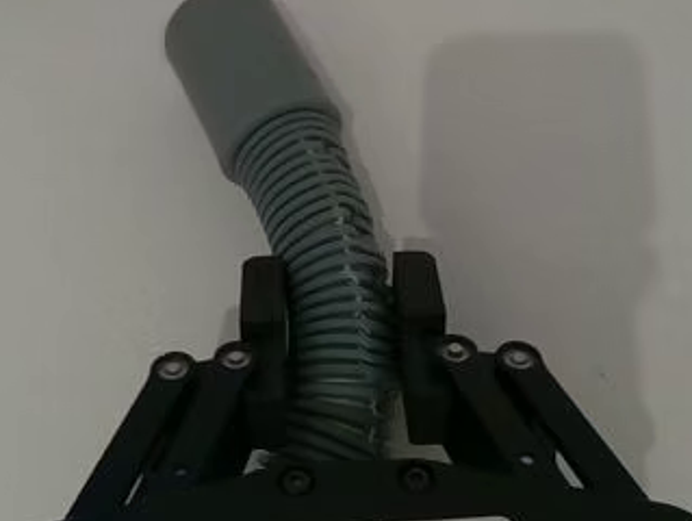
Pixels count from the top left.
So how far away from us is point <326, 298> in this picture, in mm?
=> around 162 millimetres
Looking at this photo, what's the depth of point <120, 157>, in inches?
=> around 7.8 inches
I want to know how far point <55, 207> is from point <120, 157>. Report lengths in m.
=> around 0.019 metres
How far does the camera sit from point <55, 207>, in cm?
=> around 19.6 centimetres
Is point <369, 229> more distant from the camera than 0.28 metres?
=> nope
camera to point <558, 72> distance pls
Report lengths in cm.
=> around 18.7 centimetres
